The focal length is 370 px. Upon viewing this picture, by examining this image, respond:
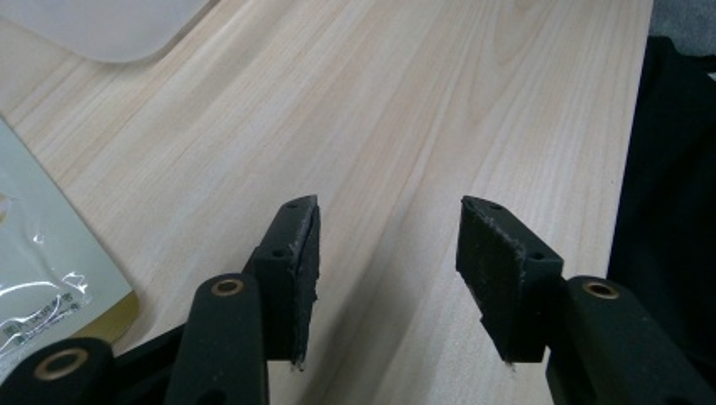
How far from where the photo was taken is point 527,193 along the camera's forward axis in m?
0.148

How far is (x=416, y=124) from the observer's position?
15.4 cm

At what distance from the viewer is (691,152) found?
25.1cm

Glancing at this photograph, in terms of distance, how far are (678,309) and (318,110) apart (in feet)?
0.706

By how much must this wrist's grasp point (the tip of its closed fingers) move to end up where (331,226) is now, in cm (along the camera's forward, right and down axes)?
(1.9, -1.9, 0.2)

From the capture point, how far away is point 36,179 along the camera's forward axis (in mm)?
122

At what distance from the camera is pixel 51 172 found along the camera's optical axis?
125 millimetres

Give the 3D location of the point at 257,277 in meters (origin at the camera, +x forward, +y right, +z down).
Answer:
(0.071, -0.019, 0.015)

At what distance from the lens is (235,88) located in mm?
149

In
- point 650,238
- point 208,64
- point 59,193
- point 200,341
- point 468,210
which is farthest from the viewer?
point 650,238

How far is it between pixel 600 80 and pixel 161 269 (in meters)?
0.211

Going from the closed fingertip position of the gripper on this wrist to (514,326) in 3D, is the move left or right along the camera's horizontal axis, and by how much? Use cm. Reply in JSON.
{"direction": "right", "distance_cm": 2.1}

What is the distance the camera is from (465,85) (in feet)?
0.544

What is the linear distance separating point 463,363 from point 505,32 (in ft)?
0.515

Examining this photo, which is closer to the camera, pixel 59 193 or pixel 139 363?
pixel 139 363

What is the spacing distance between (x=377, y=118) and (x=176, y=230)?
0.087m

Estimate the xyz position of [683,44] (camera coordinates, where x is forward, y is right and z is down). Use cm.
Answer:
(126.3, 113.6, -54.6)

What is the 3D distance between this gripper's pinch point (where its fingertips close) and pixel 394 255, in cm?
2.2

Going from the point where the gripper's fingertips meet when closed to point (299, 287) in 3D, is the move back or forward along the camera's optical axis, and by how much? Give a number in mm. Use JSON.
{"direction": "back", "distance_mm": 37}

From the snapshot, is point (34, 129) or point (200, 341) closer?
point (200, 341)

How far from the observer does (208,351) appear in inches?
2.07

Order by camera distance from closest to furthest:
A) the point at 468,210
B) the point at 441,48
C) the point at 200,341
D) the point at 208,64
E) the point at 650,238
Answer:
1. the point at 200,341
2. the point at 468,210
3. the point at 208,64
4. the point at 441,48
5. the point at 650,238

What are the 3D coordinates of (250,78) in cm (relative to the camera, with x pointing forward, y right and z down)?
(15.1, -4.4, -5.1)

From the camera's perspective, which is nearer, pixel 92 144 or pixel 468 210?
pixel 468 210

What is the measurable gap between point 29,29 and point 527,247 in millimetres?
194

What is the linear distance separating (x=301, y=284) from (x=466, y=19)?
0.166m

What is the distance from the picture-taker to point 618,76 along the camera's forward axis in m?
0.182
